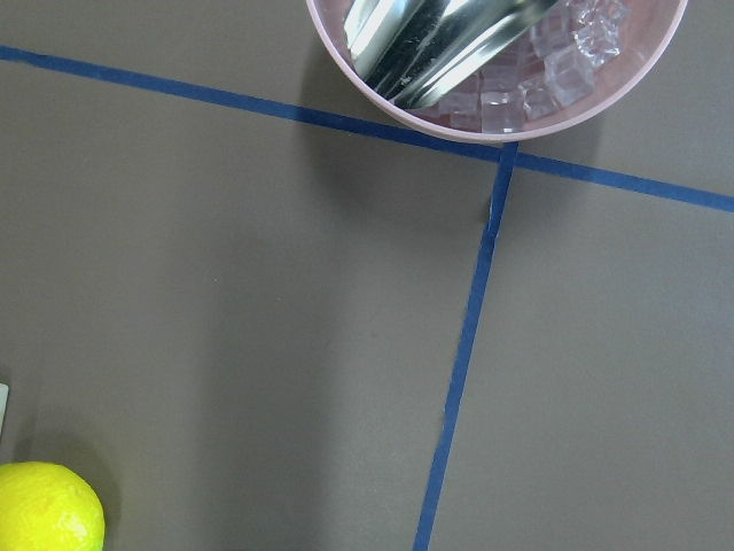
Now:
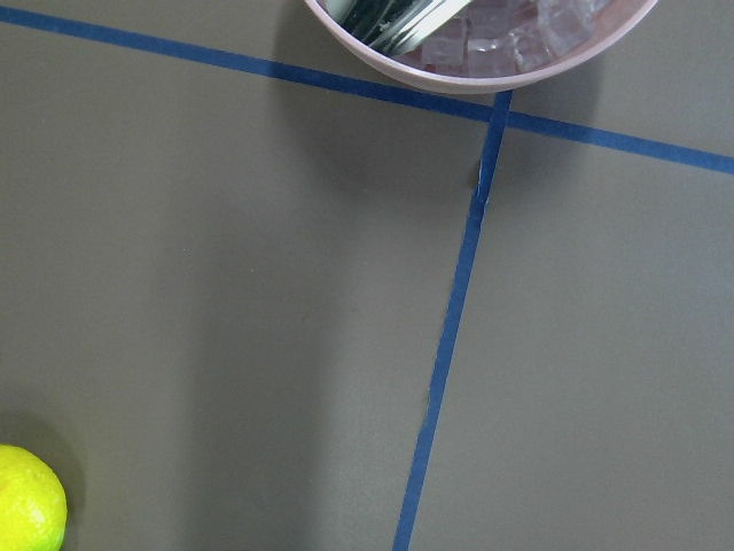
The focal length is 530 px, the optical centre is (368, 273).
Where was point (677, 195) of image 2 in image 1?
[673, 230]
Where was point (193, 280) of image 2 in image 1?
[224, 308]
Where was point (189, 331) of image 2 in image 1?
[220, 355]
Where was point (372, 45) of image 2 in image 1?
[393, 100]
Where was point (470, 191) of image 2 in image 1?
[482, 226]
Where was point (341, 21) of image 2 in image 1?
[366, 76]
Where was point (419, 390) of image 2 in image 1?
[434, 411]
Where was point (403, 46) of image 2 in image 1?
[423, 101]
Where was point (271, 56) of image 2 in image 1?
[297, 102]
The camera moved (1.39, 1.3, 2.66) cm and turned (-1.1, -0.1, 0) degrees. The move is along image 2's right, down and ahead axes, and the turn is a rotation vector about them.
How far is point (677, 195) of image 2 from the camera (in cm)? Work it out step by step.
Same point in image 1: (673, 230)
Lens distortion: small
Corrected for the turn = (673, 230) rotated by (1.1, 0.1, 0) degrees = (675, 220)
Shift in y = 220 - 195 = 25 px
Pixels from centre = 220 - 273 = -53 px
Depth = (focal length · move down - pixels from centre · move ahead) / shift = (530 · 1.3 - (-53) · 2.66) / 25 = (689 - (-140.98)) / 25 = 829.98 / 25 = 33.2 cm
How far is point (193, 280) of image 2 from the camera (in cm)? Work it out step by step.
Same point in image 1: (224, 308)
Lens distortion: small
Corrected for the turn = (224, 308) rotated by (1.1, 0.1, 0) degrees = (225, 298)
Shift in x = 225 - 193 = 32 px
Pixels from centre = 225 - 368 = -143 px
Depth = (focal length · move right - pixels from centre · move ahead) / shift = (530 · 1.39 - (-143) · 2.66) / 32 = (736.7 - (-380.38)) / 32 = 1117.08 / 32 = 34.9 cm
